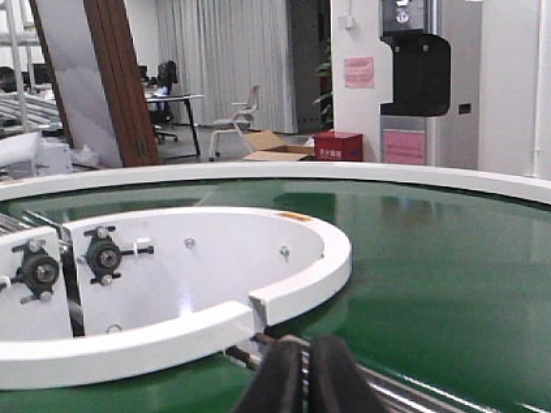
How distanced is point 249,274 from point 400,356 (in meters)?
0.51

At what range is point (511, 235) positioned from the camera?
1.07 metres

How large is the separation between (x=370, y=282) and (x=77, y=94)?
65.93 inches

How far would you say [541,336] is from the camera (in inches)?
27.55

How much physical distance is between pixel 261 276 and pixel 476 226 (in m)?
0.39

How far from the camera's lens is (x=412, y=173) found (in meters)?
1.55

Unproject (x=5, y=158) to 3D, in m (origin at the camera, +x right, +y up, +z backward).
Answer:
(-0.777, 0.139, -1.908)

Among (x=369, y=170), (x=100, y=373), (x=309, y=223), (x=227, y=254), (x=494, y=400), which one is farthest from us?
(x=369, y=170)

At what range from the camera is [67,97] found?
234.2 cm

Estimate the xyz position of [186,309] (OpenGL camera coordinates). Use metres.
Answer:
(-0.163, -0.190, -1.193)

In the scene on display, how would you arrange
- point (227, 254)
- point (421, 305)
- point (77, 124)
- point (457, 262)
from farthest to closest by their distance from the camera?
point (77, 124)
point (227, 254)
point (457, 262)
point (421, 305)

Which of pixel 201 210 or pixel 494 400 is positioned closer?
pixel 494 400

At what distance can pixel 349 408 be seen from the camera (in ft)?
0.30

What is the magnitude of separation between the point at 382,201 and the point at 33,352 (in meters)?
0.88

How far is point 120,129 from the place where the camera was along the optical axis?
82.16 inches

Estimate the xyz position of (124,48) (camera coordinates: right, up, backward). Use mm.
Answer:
(-472, 495, -2059)

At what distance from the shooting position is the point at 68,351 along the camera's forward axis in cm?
63.9

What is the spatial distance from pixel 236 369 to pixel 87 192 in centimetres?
108.8

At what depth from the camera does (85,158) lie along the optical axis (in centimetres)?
222.5

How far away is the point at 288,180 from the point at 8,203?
673 millimetres

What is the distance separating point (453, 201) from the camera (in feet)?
4.38

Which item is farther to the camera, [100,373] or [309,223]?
[309,223]

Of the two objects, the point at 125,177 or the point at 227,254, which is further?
the point at 125,177
